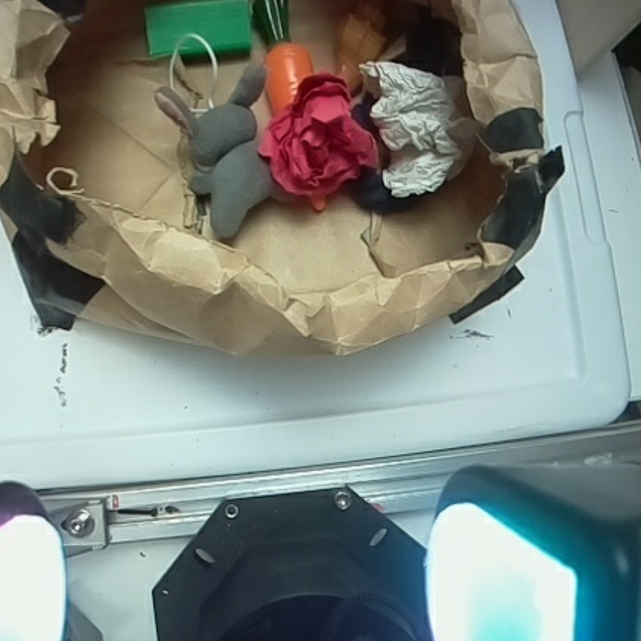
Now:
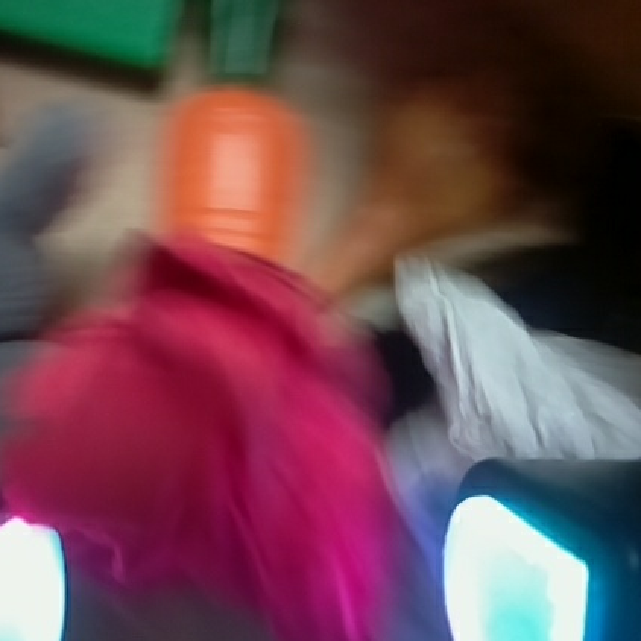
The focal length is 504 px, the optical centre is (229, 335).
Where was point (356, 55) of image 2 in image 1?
[316, 14]
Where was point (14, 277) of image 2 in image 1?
[248, 119]
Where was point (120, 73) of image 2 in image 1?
[232, 56]
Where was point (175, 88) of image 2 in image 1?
[254, 54]
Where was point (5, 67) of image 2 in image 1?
[189, 70]
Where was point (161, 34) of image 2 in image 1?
[246, 35]
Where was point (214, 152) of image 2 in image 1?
[284, 67]
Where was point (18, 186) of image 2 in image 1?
[241, 92]
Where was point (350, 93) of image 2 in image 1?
[319, 29]
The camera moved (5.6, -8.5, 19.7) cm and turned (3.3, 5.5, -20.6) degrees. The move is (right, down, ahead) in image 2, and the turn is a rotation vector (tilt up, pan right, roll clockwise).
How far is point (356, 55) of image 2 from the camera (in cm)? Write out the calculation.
Match in image 1: (316, 14)
Lens distortion: too large to triangulate
Estimated depth ~ 12.0 cm
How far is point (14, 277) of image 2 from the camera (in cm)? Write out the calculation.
Match in image 1: (248, 119)
Lens distortion: small
Without the rotation = (248, 119) rotated by (-3.3, -5.5, 20.6) degrees = (268, 164)
Disparity in x = 268 - 14 = 254 px
Pixels from centre = 268 - 229 = 39 px
Depth = (focal length * move right - pixels from centre * move ahead) / disparity = (504 * 5.6 - 39 * 19.7) / 254 = (2822.4 - 768.3) / 254 = 2054.1 / 254 = 8.1 cm
